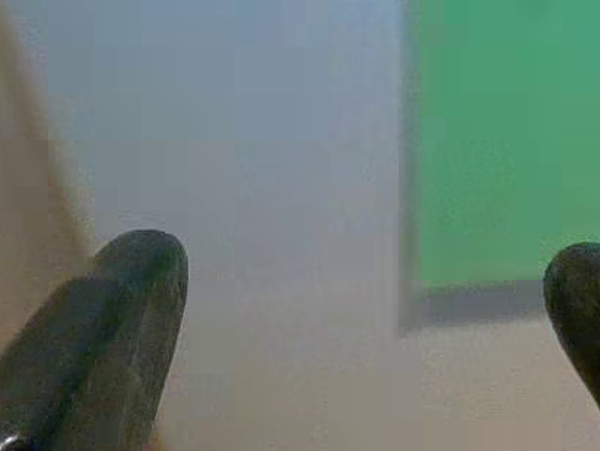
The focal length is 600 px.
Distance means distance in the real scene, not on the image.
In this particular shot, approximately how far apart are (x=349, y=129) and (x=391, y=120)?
0.03m

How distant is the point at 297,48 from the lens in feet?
1.40

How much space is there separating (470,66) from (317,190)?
0.503 ft

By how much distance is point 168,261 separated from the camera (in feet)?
0.30

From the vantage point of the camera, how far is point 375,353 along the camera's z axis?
23.25 inches

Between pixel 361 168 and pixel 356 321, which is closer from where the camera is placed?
pixel 361 168

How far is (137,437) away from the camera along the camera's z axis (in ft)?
0.27

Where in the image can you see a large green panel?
(590,79)

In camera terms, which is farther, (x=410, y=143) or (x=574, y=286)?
(x=410, y=143)

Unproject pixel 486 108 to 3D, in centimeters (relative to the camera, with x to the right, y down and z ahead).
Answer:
(14.4, -9.0, 45.2)

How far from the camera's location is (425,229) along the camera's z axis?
51.1 cm

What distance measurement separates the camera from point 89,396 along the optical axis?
0.07 meters

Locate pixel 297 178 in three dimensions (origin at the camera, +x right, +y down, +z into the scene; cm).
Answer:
(-0.2, -3.7, 48.2)

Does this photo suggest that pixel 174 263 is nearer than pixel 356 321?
Yes

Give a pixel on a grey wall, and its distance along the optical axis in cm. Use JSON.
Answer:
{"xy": [254, 152], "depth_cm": 46.8}

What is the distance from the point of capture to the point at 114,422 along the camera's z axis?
0.237 feet

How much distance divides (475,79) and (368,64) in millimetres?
82

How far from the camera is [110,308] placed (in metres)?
0.07

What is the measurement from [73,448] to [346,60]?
398 millimetres
